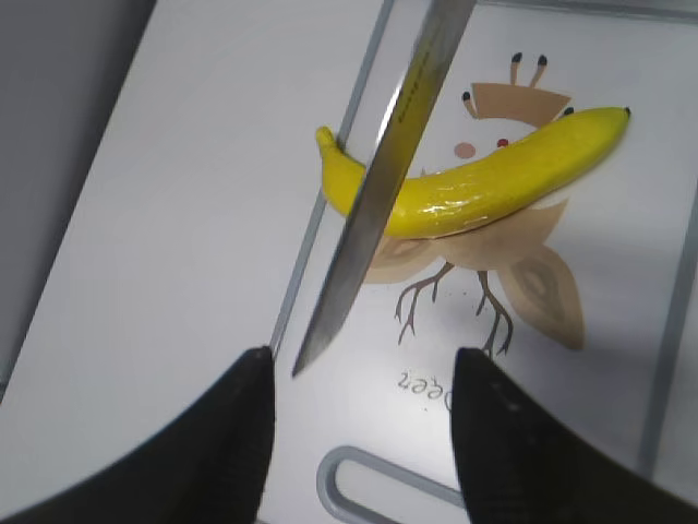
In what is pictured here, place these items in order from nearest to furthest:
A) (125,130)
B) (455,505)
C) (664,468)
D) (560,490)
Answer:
1. (560,490)
2. (664,468)
3. (455,505)
4. (125,130)

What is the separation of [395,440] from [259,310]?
0.403ft

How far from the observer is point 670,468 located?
27.4 centimetres

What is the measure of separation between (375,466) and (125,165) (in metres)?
0.294

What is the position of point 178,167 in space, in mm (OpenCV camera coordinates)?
(-132, -59, 408)

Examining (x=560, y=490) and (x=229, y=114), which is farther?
(x=229, y=114)

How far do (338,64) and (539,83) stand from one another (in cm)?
13.8

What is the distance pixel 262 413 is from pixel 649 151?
0.927 feet

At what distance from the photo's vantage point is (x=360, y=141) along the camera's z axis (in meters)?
0.359

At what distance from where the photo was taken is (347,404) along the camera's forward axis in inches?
12.79

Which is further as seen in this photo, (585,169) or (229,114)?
(229,114)

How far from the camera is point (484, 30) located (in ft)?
1.145

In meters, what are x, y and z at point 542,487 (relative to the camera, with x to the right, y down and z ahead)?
(0.025, 0.031, 0.070)

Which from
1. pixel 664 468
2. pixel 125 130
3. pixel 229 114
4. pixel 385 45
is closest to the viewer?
pixel 664 468

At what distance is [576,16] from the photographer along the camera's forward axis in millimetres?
332

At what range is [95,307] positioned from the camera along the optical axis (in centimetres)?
40.7

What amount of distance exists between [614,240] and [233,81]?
286 millimetres

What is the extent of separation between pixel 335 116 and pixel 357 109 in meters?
0.018

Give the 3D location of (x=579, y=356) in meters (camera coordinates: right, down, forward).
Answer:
(0.123, 0.059, 0.290)

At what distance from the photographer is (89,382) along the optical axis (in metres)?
0.395

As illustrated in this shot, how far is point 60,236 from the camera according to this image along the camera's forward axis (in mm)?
436

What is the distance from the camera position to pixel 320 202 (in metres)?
0.357

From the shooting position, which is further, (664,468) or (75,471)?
(75,471)
